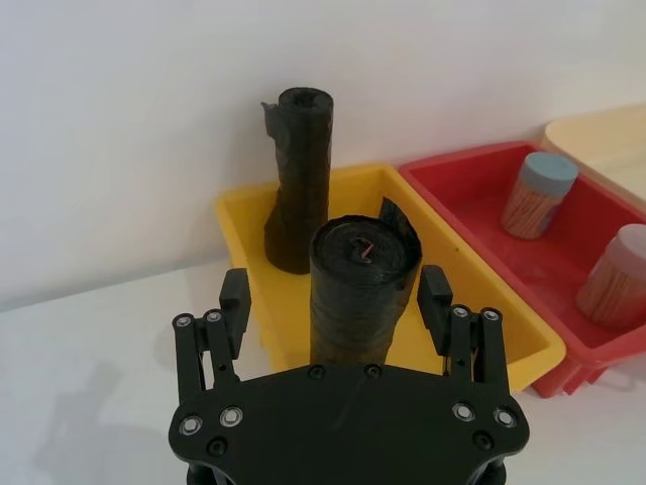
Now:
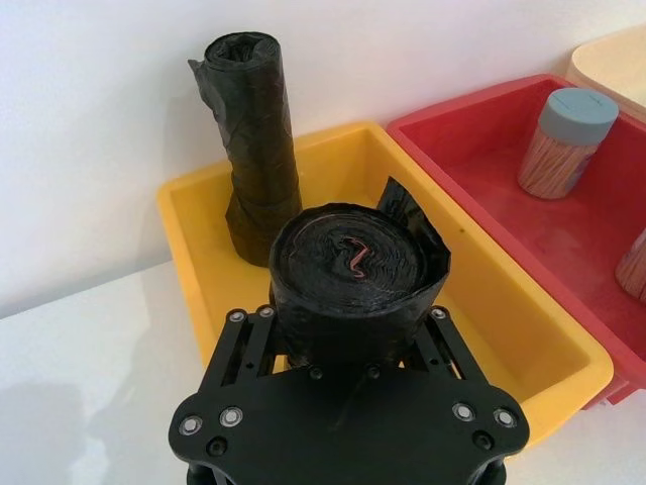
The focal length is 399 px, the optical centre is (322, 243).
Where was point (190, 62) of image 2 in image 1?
[263, 104]
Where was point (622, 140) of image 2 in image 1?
[581, 196]
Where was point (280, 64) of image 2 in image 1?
[332, 112]
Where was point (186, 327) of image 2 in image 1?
hidden
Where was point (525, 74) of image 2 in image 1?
[509, 138]
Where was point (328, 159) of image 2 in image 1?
[350, 189]
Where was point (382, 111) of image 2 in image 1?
[395, 156]
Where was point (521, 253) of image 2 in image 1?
[501, 267]
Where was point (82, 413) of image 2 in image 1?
[138, 374]
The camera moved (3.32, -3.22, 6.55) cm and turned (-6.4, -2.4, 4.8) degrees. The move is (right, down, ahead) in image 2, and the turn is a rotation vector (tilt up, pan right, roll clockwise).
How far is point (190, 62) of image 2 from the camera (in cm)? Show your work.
Same point in image 1: (263, 104)
Lens distortion: small
Without the rotation = (263, 104) rotated by (6.4, 2.4, -4.8) degrees = (264, 58)
Shift in x = 264 - 190 = 74 px
Pixels from centre = 264 - 322 = -58 px
Depth = (focal length × move right - pixels from centre × move ahead) / shift = (399 × 3.32 - (-58) × 6.55) / 74 = (1324.68 - (-379.9)) / 74 = 1704.58 / 74 = 23.0 cm
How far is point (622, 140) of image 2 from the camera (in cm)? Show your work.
Same point in image 1: (581, 196)
Lens distortion: small
Without the rotation = (581, 196) rotated by (6.4, 2.4, -4.8) degrees = (605, 124)
Shift in x = 605 - 622 = -17 px
Pixels from centre = 605 - 322 = 283 px
Depth = (focal length × move right - pixels from centre × move ahead) / shift = (399 × 3.32 - 283 × 6.55) / (-17) = (1324.68 - 1853.65) / (-17) = -528.97 / (-17) = 31.1 cm
